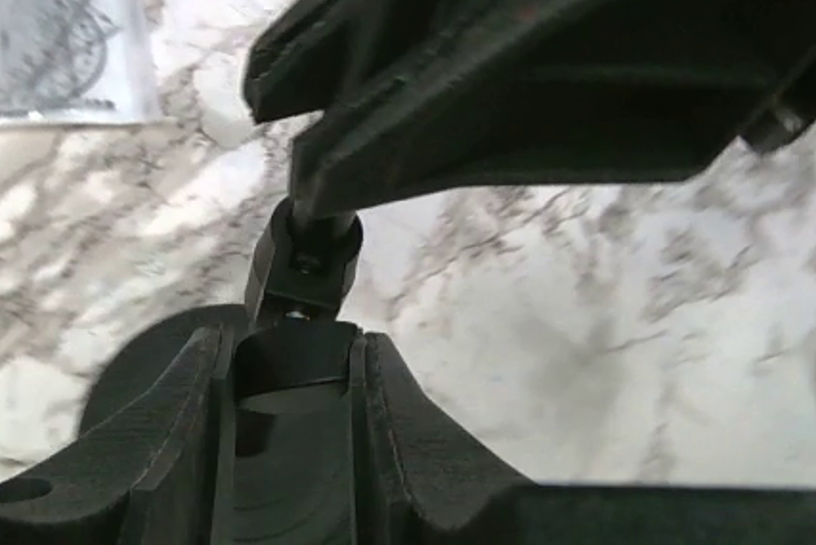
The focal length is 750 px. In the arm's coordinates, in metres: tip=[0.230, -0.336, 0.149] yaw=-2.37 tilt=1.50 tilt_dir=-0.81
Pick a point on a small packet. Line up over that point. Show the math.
Small packet: at (60, 25)
Spot straight below the gripper: (297, 350)
Offset right in the image ≈ -0.097 m
Offset up in the image ≈ 0.230 m
Image right, in the arm's axes = (cos(yaw), sin(yaw)) = (cos(-2.37), sin(-2.37)) = (-0.717, -0.697)
Image up, in the arm's axes = (-sin(yaw), cos(yaw)) = (0.697, -0.717)
Move = offset right * image right + offset up * image up = -0.097 * (-0.717, -0.697) + 0.230 * (0.697, -0.717) = (0.230, -0.097) m
Target = tip + move = (0.230, -0.336) + (0.230, -0.097) = (0.460, -0.433) m
Distance to move = sqrt(0.230^2 + (-0.097)^2) = 0.250 m
Lined up already (within 0.02 m)? 0.250 >= 0.02, so no
